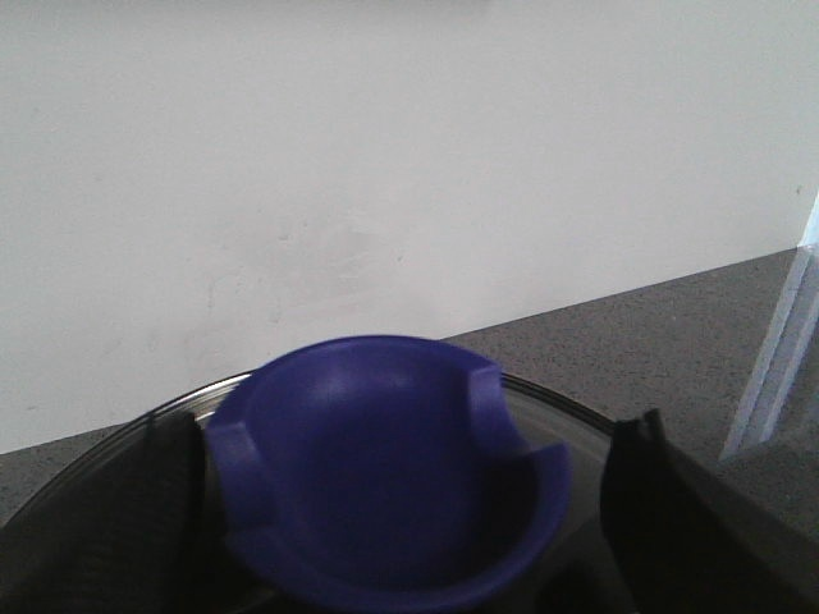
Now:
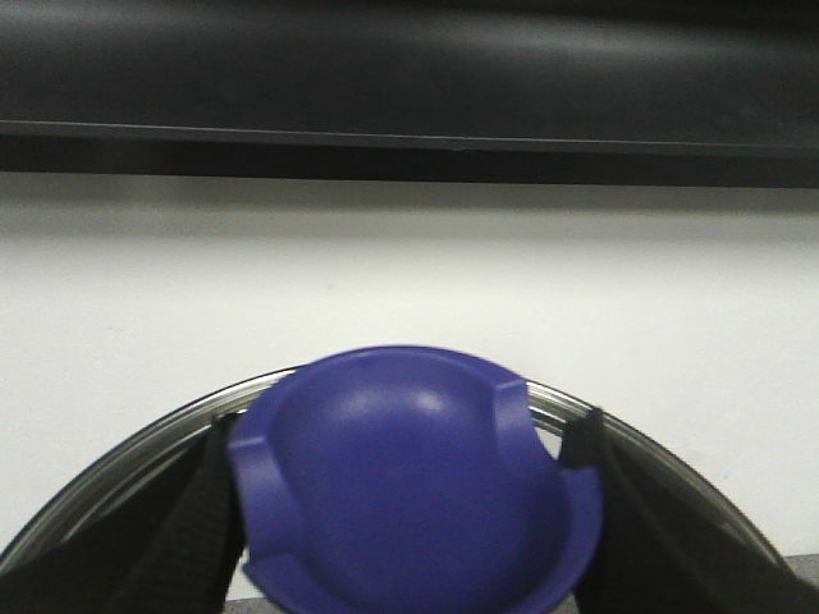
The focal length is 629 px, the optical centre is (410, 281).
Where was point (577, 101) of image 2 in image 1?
out of view
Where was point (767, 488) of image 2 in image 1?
[448, 259]
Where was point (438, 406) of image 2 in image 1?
moved
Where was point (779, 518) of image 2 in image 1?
[465, 290]
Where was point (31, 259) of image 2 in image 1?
out of view
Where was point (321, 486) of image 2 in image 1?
moved
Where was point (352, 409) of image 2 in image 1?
moved
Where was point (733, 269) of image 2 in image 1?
out of view
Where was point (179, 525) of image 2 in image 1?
on the gripper
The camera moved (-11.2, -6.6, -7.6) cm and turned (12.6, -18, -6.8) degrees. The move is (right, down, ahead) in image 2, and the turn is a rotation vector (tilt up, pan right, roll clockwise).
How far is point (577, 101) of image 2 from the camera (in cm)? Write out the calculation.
Match in image 1: out of view, so can't triangulate
Estimated depth: about 33.3 cm
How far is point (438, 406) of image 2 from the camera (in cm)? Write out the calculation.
Match in image 1: it moved, so can't triangulate
Estimated depth: about 11.9 cm
